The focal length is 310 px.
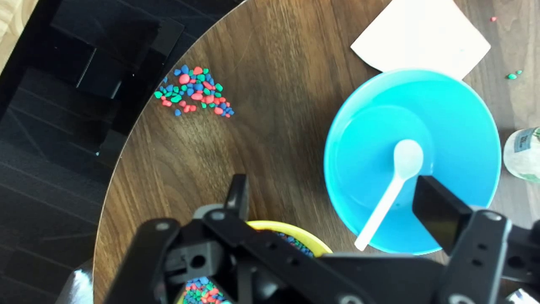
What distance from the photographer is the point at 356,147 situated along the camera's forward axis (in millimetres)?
343

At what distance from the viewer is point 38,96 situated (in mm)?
1292

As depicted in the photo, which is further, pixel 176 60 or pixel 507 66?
pixel 176 60

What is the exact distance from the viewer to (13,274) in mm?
1344

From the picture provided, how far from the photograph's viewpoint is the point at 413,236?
31.1 centimetres

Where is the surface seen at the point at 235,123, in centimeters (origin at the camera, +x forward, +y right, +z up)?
(32.9, -3.9, 3.1)

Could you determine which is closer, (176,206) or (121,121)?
(176,206)

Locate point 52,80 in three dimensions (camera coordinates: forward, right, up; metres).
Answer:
(1.291, -0.913, 0.305)

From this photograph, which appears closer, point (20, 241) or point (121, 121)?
point (121, 121)

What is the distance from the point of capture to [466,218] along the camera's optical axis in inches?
4.81

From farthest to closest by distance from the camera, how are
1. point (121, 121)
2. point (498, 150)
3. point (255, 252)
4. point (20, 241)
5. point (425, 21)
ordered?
point (20, 241), point (121, 121), point (425, 21), point (498, 150), point (255, 252)

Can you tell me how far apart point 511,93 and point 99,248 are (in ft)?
1.631

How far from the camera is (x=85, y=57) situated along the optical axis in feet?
2.257

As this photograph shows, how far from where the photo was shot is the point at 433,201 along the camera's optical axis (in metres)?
0.142

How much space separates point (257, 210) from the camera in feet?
1.109

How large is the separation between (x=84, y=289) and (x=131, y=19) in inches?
40.20

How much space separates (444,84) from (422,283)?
10.43 inches

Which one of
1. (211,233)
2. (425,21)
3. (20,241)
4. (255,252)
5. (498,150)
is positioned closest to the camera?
(255,252)

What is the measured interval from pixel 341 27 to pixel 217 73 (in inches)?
5.68

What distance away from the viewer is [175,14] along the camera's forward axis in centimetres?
127.6

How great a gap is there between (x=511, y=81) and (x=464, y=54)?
0.071 meters

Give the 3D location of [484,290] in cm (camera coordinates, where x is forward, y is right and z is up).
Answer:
(7.2, 5.0, -3.2)

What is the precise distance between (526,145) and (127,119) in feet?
4.142
